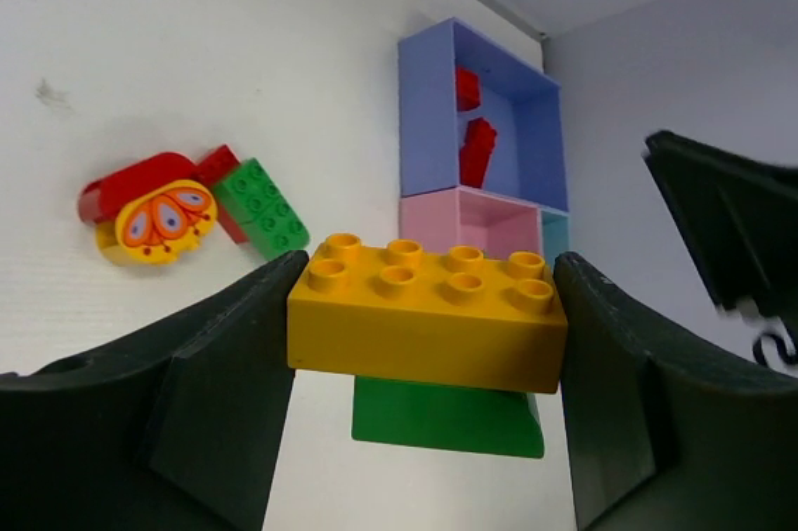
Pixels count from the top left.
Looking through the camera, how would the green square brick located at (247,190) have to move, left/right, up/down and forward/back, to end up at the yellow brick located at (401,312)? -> right: 0.120 m; down: 0.032 m; back: 0.242 m
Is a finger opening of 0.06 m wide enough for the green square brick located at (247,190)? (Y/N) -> Y
